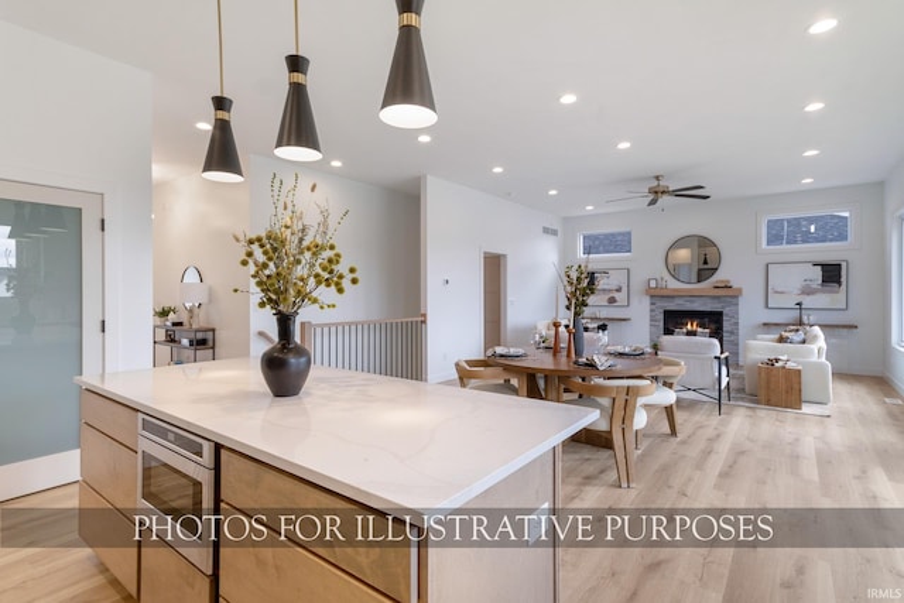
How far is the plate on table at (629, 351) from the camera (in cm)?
399.6
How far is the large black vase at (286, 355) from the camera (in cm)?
169.6
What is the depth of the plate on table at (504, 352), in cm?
380.1
